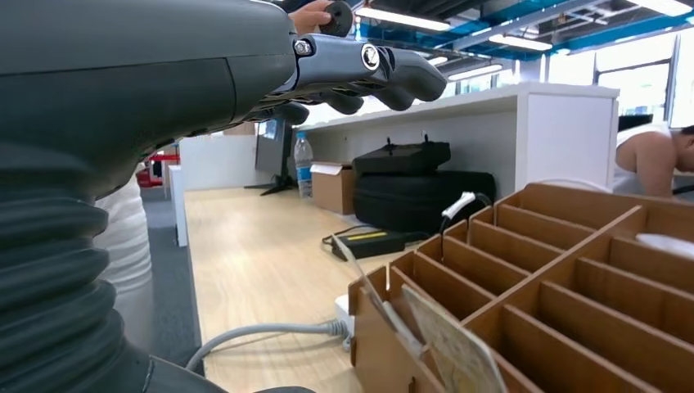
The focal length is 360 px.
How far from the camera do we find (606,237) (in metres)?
0.195

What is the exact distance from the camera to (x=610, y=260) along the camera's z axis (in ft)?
0.651

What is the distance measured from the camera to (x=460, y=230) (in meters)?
0.288
